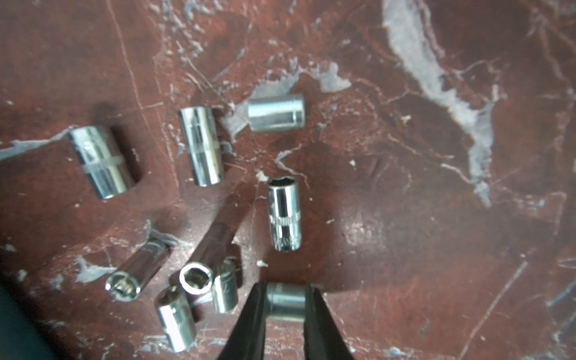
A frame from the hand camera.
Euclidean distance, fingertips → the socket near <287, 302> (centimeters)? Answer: 0.6
